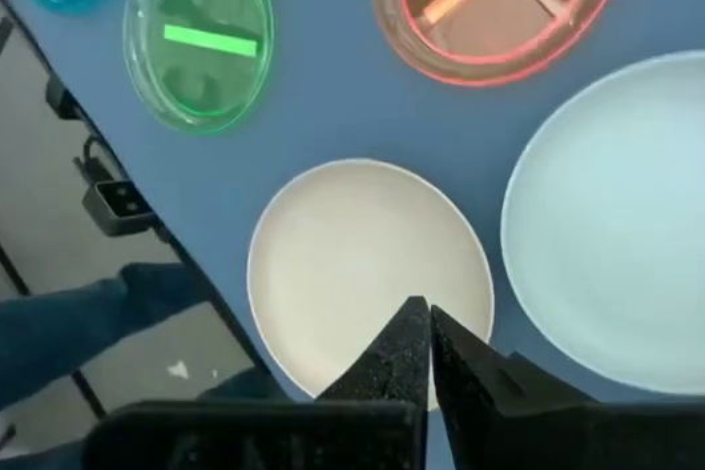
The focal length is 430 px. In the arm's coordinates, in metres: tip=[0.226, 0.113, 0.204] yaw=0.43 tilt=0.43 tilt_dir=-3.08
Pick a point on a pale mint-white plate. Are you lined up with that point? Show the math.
Pale mint-white plate: pixel (653, 208)
Going straight down, the gripper lands at: (513, 211)
Gap right in the picture ≈ 0.082 m
Gap up in the picture ≈ 0.004 m
Picture right, in the arm's axes = (cos(yaw), sin(yaw)) = (cos(0.43), sin(0.43)) = (0.909, 0.417)
Picture up, in the arm's axes = (-sin(yaw), cos(yaw)) = (-0.417, 0.909)
Move = gap right × picture right + gap up × picture up = 0.082 × (0.909, 0.417) + 0.004 × (-0.417, 0.909) = (0.073, 0.038) m
New position = tip + move = (0.226, 0.113) + (0.073, 0.038) = (0.299, 0.151) m
Length of the move = √(0.073² + 0.038²) = 0.082 m
Lined up (within 0.02 m)? 0.082 ≥ 0.02, so no
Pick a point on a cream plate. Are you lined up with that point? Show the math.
Cream plate: pixel (365, 242)
Going straight down, the gripper lands at: (513, 211)
Gap right in the picture ≈ -0.113 m
Gap up in the picture ≈ -0.034 m
Picture right, in the arm's axes = (cos(yaw), sin(yaw)) = (cos(0.43), sin(0.43)) = (0.909, 0.417)
Picture up, in the arm's axes = (-sin(yaw), cos(yaw)) = (-0.417, 0.909)
Move = gap right × picture right + gap up × picture up = -0.113 × (0.909, 0.417) + (-0.034) × (-0.417, 0.909) = (-0.089, -0.078) m
New position = tip + move = (0.226, 0.113) + (-0.089, -0.078) = (0.137, 0.035) m
Length of the move = √((-0.089)² + (-0.078)²) = 0.118 m
Lined up (within 0.02 m)? 0.118 ≥ 0.02, so no
